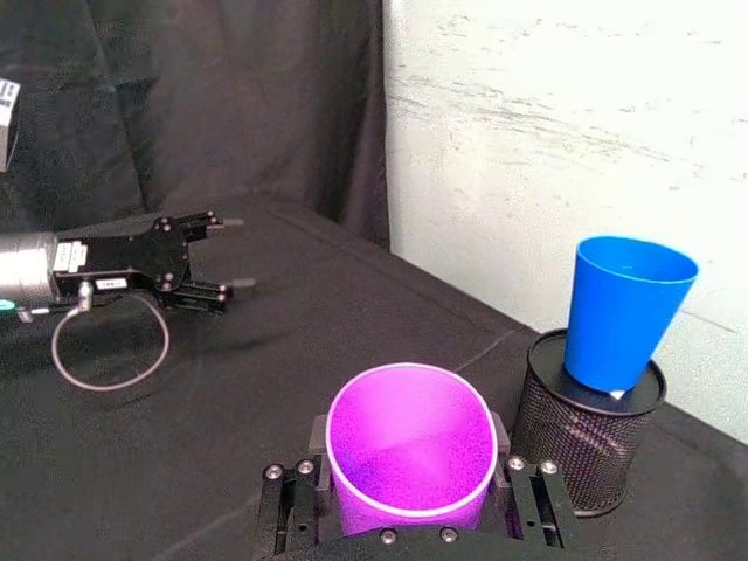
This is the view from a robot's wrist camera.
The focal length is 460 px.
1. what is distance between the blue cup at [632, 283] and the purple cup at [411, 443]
14.9 centimeters
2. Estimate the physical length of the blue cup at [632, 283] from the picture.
9.3 centimeters
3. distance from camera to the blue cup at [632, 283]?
23.7 centimeters
